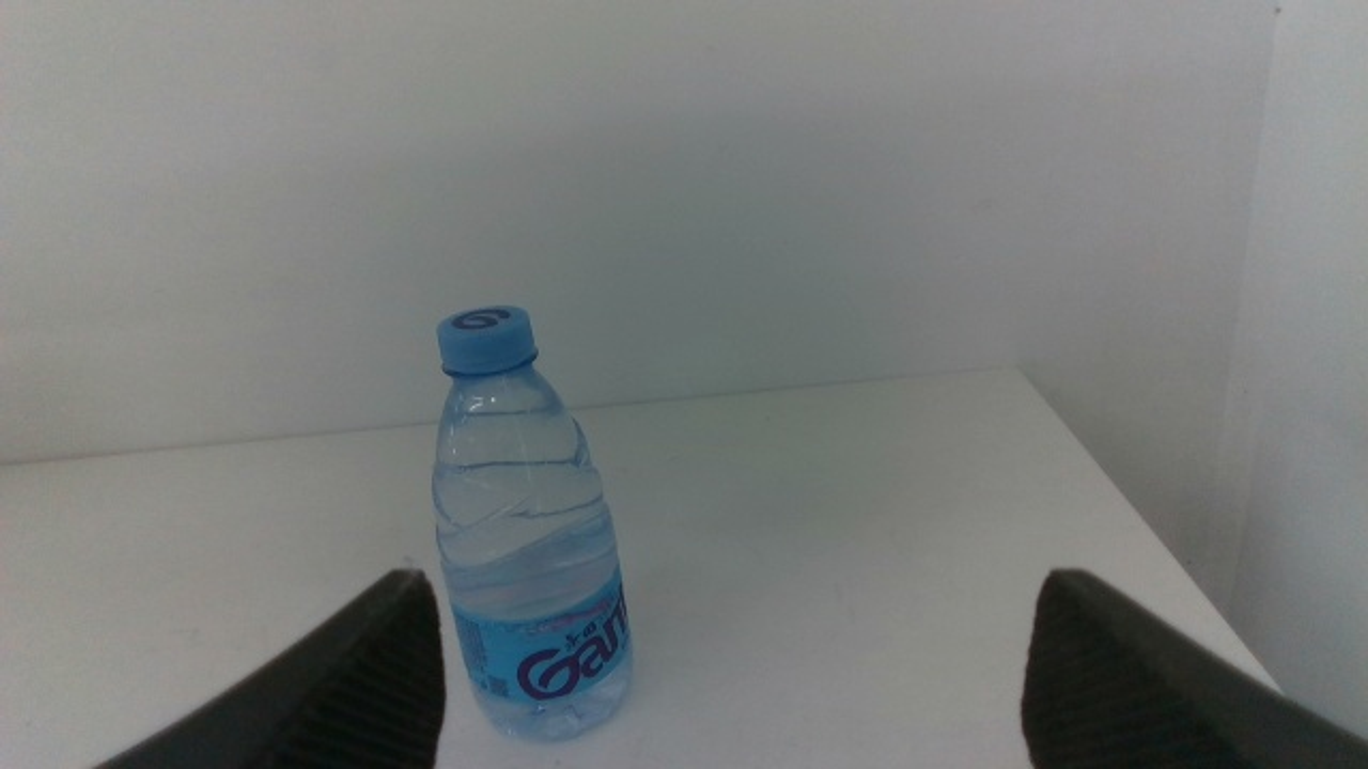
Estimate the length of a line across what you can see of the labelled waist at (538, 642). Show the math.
True size ~ 6.2 cm
Opposite edges: (466, 662), (627, 619)
Size in the image = sqrt((627 - 466)**2 + (662 - 619)**2) = 167 px
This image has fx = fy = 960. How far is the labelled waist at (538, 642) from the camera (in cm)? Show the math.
Distance = focal length * true size / size in the image = 960 * 6.2 / 167 = 35.6 cm
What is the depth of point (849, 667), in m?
0.39
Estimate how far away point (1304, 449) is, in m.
0.57
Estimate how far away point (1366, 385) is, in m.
0.51
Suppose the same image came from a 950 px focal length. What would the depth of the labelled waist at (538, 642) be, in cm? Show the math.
Distance = focal length * true size / size in the image = 950 * 6.2 / 167 = 35.3 cm
